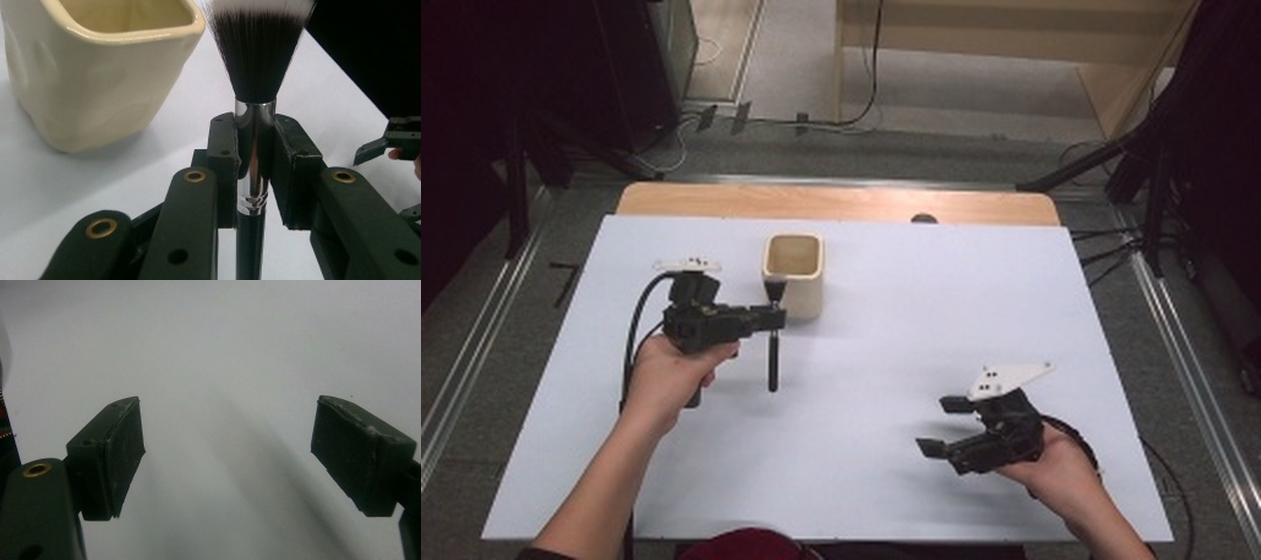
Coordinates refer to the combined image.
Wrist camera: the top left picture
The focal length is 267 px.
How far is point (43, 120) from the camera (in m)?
0.153
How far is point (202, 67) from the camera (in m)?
0.304
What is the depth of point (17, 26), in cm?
12.6
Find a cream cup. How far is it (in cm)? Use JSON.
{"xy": [94, 78], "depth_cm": 12.0}
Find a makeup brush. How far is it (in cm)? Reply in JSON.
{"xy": [255, 65], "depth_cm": 8.1}
